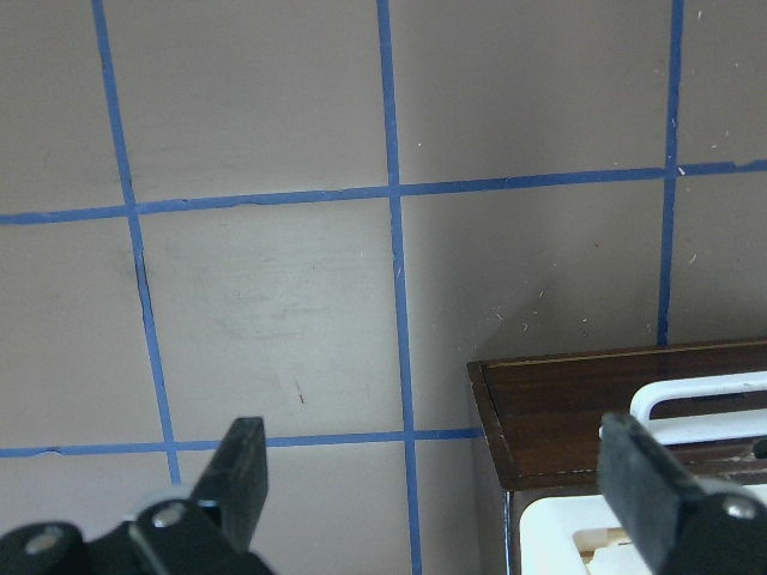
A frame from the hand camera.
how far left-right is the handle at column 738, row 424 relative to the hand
right by 8.4 in

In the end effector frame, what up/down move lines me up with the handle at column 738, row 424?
down by 3.7 in

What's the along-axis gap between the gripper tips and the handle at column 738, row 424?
about 7.9 in

